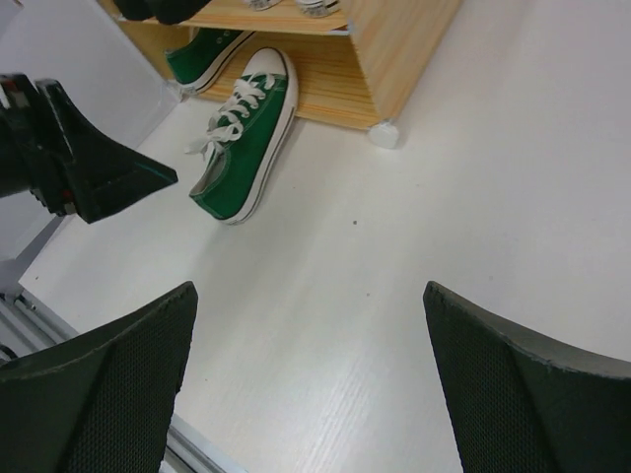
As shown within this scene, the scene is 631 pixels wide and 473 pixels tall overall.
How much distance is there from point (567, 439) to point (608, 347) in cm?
31.6

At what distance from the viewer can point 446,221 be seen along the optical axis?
0.403 meters

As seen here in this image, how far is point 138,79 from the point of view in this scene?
60.4 cm

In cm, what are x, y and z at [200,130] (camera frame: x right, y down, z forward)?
(-18.1, -17.1, 61.4)

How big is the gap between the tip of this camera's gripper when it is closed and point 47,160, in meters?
0.234

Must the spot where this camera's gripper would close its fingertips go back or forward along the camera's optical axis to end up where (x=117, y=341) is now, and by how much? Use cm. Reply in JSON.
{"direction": "back", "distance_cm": 5.9}

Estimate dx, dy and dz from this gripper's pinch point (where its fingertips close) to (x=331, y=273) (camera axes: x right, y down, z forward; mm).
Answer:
(22, 19, 275)

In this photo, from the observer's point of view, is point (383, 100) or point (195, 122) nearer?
point (383, 100)

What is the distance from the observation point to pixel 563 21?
0.458 meters

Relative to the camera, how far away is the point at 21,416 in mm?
60

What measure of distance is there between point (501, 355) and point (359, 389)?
0.299m

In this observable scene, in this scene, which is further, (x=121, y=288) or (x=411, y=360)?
(x=121, y=288)

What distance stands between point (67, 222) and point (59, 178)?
42.3cm

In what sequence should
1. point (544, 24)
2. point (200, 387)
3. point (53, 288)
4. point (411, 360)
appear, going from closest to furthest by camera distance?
point (411, 360), point (200, 387), point (544, 24), point (53, 288)

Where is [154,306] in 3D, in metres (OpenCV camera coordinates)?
(-0.049, 0.021, 0.117)

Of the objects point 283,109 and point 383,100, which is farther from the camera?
point 283,109

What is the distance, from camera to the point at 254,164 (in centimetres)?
48.4

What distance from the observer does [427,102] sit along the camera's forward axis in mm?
477

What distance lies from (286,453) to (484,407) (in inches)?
12.47

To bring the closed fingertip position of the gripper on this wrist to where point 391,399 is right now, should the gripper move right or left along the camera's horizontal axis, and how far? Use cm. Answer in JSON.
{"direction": "right", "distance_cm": 7.3}

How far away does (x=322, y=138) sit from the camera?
514 millimetres

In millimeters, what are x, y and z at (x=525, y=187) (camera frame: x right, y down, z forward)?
(215, -50, 387)

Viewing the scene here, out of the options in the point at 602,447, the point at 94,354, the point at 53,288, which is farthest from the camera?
the point at 53,288

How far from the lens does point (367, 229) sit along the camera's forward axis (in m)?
0.432

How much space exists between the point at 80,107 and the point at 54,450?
2.043 feet

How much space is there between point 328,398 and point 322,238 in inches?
6.77

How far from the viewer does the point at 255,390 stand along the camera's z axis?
0.398 meters
